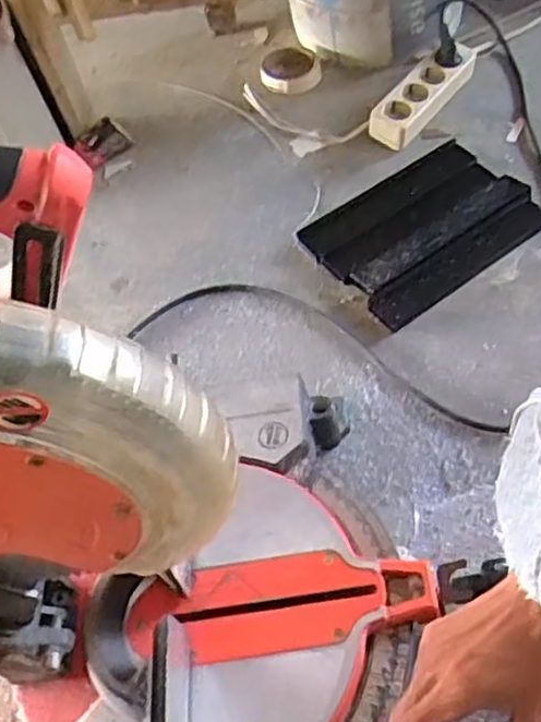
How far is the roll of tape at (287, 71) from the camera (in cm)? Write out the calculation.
Endpoints: (259, 71), (321, 71)
Physical size ≈ 9.3 cm
Size in the image = 321 - 259 = 62 px
Focal length ≈ 750 px
Distance from the camera = focal length * physical size / size in the image = 750 * 9.3 / 62 = 112.5 cm
